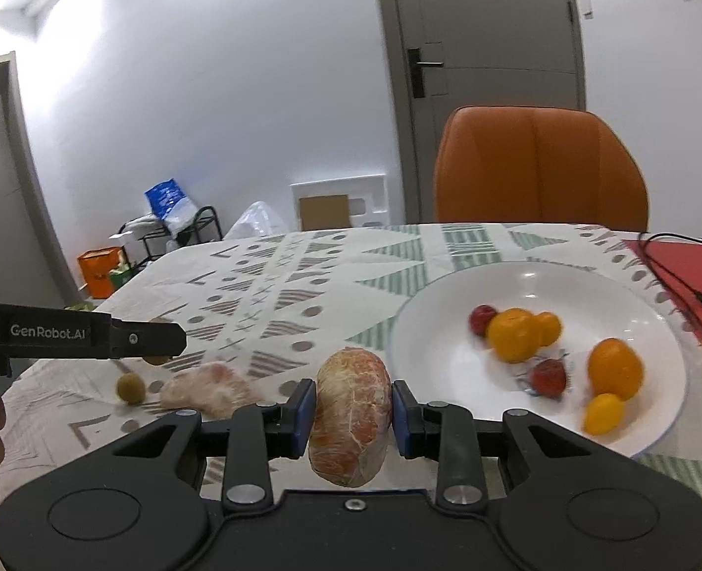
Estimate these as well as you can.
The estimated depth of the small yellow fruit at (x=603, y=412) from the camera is 16.4 cm.
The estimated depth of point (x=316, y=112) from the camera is 157.6 cm.
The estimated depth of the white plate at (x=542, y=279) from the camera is 28.1 cm.
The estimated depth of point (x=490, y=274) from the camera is 29.5 cm.
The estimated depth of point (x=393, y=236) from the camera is 48.1 cm.
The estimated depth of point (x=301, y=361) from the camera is 28.3 cm.
